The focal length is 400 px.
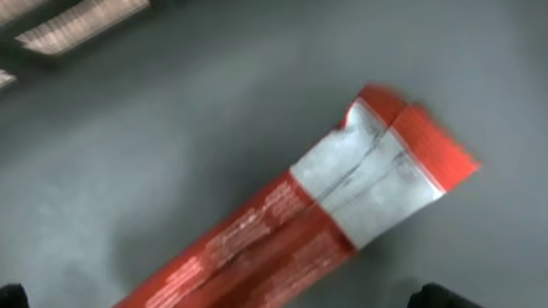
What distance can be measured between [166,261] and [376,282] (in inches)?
2.34

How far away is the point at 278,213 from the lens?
10.8cm

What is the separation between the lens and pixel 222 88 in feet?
0.36

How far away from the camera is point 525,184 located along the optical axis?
10.8 cm

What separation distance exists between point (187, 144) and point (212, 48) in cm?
2.7

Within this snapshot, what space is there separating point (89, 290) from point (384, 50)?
108mm

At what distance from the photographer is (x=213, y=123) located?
109mm

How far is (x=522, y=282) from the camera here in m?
0.11

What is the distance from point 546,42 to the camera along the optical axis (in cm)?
10.4

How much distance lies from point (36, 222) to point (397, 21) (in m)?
0.12

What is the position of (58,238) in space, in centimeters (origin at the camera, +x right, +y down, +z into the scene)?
(-6.5, 2.5, 11.4)

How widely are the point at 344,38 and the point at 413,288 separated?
7.0cm

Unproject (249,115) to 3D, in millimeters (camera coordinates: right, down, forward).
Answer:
(-7, -10, 109)

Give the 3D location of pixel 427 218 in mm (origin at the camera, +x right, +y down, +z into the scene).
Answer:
(40, 17, 111)

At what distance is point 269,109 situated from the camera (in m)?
0.11

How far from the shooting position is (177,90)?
0.11 m

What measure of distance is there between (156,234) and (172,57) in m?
0.05

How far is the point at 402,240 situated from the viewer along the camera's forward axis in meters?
0.11
